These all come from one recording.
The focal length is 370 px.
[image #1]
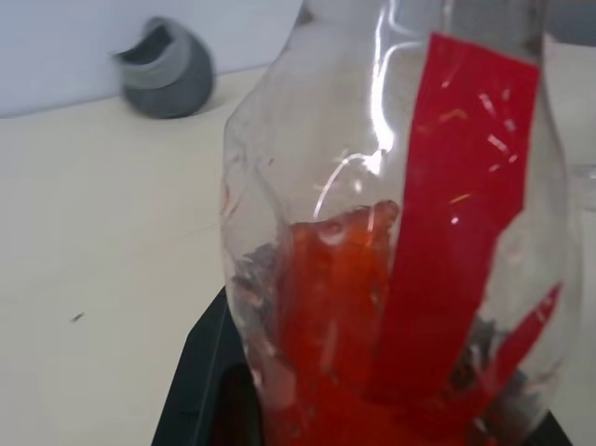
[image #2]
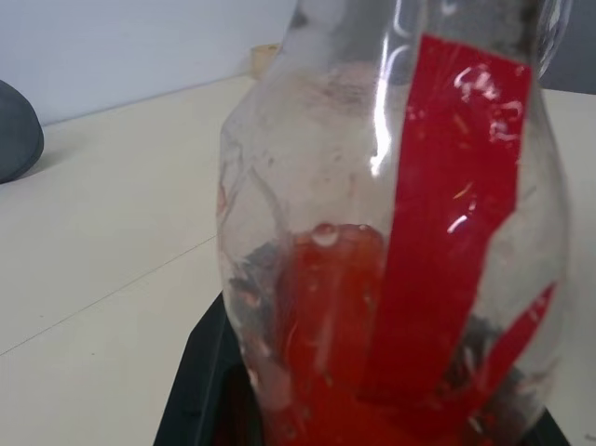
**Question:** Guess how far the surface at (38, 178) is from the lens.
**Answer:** 0.369 m.

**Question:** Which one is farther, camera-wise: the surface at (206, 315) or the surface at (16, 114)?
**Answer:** The surface at (16, 114).

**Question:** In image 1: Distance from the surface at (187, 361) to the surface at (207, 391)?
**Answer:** 0.007 m.

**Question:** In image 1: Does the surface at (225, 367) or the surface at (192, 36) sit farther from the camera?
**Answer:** The surface at (192, 36).

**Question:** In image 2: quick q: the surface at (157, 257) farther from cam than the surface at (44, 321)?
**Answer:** Yes.

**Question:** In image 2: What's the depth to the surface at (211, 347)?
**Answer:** 0.067 m.

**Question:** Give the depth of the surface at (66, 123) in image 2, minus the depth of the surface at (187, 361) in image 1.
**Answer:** 0.446 m.

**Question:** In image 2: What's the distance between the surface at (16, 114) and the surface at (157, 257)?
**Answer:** 0.231 m.

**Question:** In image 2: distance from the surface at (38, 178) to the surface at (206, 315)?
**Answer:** 0.389 m.

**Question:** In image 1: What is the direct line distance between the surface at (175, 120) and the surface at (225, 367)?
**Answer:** 0.417 m.

